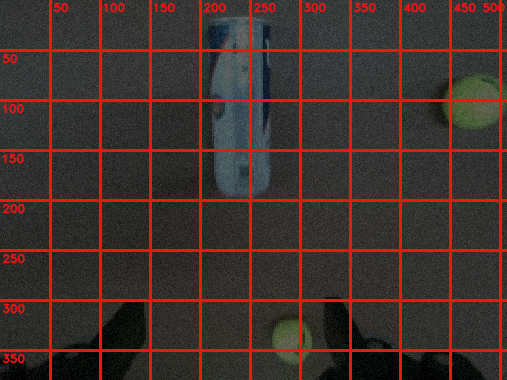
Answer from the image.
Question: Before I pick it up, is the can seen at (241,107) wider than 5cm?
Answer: yep

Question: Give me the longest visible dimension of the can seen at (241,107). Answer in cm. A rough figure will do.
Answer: 21cm

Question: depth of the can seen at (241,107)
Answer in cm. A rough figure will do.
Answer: 36cm

